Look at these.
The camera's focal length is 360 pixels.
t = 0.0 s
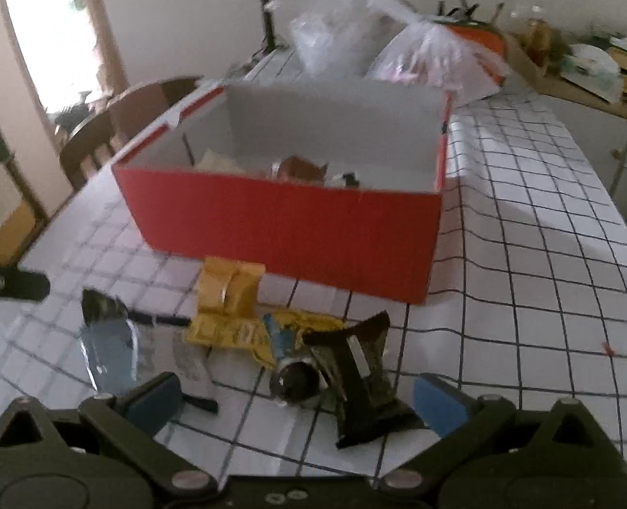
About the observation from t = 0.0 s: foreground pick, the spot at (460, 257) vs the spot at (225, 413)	The spot at (225, 413)
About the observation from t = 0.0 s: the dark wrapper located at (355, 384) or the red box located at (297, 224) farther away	The red box
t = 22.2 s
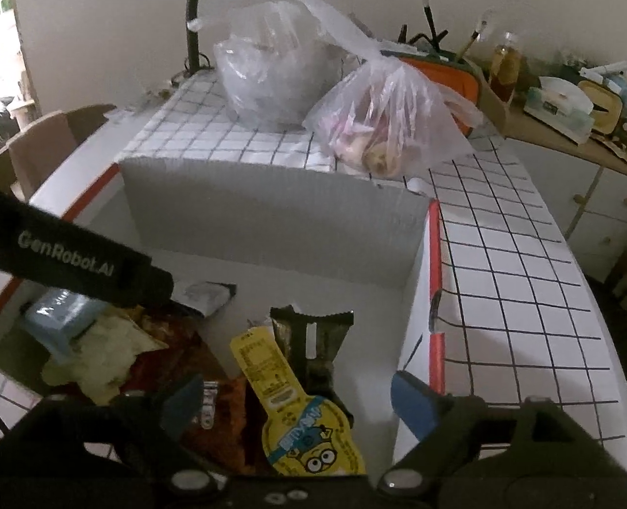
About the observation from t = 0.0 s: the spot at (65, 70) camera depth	2328 millimetres
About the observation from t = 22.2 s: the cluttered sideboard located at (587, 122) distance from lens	596 millimetres
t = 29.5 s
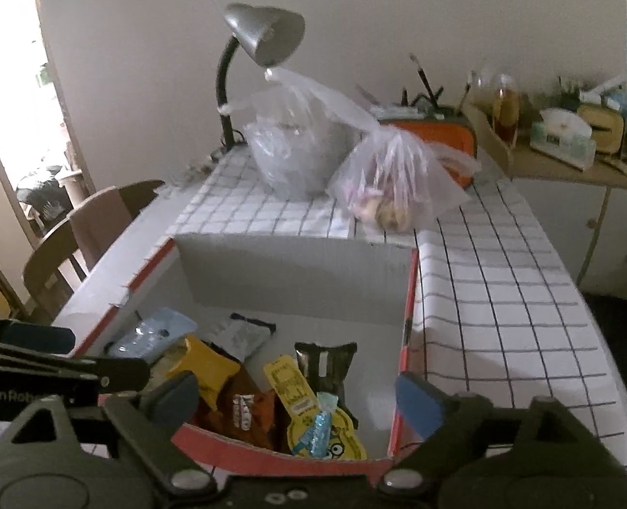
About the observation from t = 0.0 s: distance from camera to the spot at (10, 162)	1348 millimetres
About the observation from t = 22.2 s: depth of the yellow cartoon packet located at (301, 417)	196 millimetres
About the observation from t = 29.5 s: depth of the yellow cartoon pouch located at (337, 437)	253 millimetres
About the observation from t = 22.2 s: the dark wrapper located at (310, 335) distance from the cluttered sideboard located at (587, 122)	804 millimetres
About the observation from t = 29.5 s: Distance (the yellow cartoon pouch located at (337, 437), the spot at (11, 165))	3214 millimetres
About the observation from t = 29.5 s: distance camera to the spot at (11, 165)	2113 millimetres
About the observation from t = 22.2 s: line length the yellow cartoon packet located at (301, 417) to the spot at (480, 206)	372 millimetres
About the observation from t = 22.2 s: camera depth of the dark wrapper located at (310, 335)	224 millimetres
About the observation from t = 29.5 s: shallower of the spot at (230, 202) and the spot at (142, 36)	The spot at (230, 202)
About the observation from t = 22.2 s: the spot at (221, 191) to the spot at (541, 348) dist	327 millimetres
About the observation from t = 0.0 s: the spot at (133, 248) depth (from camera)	362 millimetres
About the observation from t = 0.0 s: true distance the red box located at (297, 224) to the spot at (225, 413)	139 millimetres
